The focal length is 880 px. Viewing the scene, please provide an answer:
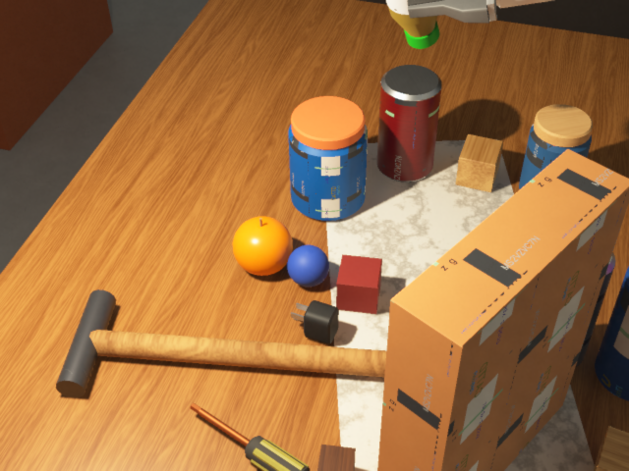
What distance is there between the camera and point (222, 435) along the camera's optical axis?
0.774 m

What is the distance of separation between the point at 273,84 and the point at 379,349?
0.458 meters

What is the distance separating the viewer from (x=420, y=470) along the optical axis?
62.0 centimetres

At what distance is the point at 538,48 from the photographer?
47.79 inches

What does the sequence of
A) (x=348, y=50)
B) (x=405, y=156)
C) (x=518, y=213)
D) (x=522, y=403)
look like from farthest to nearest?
(x=348, y=50) > (x=405, y=156) > (x=522, y=403) > (x=518, y=213)

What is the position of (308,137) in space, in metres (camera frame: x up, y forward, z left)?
(0.100, 0.893, 0.007)

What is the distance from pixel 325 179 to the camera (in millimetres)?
920

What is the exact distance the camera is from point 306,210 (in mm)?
961

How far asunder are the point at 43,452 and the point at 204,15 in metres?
0.737

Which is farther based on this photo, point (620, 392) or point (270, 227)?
point (270, 227)

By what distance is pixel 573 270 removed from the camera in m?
0.599

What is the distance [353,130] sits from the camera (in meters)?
0.898

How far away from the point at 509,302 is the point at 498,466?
9.72 inches

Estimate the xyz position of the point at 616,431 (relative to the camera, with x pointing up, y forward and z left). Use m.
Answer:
(-0.164, 0.735, -0.253)

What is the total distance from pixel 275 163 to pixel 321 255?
0.202 meters

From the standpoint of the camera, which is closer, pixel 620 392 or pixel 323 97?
pixel 620 392

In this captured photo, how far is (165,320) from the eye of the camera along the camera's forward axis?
870 millimetres
